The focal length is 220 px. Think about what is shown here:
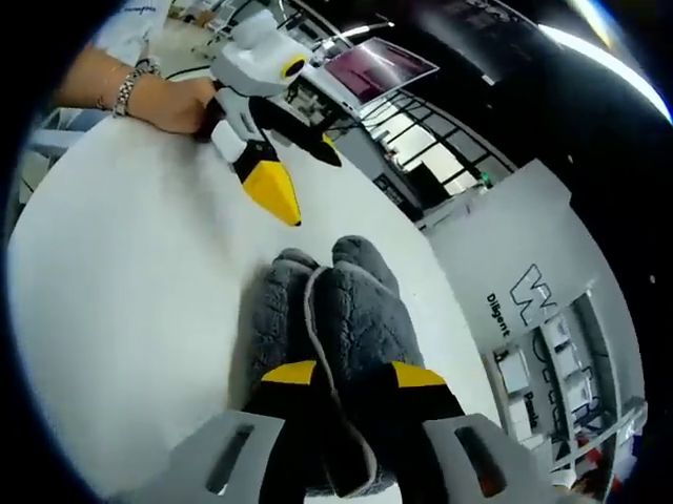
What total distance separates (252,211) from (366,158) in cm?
235.2

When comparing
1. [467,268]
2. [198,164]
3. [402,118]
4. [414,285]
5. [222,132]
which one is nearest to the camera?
[222,132]

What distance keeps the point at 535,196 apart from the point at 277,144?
300.3 cm

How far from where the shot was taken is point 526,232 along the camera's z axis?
6.681 ft

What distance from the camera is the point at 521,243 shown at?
2.068m

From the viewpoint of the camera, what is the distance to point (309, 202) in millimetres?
309

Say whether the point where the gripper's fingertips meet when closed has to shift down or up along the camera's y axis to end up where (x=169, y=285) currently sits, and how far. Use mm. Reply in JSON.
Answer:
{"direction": "up", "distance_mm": 41}

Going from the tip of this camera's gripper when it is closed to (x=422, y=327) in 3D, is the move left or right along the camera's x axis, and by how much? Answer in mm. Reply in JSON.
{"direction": "right", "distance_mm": 127}

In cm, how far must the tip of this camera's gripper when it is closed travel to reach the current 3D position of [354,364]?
2.9

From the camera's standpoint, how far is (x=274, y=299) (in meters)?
0.133

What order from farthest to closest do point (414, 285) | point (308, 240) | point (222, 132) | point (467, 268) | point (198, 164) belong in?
point (467, 268)
point (414, 285)
point (308, 240)
point (198, 164)
point (222, 132)

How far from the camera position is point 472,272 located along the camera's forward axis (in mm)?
2387

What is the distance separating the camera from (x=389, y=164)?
2213mm

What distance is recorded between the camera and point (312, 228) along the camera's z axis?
279 mm

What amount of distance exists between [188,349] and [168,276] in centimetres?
4.8

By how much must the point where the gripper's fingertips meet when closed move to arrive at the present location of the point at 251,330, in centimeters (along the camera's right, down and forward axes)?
(-7.9, -0.8, 1.2)

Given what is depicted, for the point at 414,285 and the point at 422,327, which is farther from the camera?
the point at 414,285

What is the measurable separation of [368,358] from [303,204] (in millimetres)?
239

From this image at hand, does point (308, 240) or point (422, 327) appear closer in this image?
point (308, 240)

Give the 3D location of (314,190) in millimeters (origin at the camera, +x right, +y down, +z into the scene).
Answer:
(-56, -116, 345)

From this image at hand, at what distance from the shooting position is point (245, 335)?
5.27 inches

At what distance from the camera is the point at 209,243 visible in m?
0.147

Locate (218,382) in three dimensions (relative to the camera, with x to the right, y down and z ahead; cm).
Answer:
(-7.7, 7.1, 10.0)

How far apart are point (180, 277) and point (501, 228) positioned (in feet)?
9.545

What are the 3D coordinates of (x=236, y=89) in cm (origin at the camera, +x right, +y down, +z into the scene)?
(-9.2, -14.0, 12.1)

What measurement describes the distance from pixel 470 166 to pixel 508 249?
79.97 inches
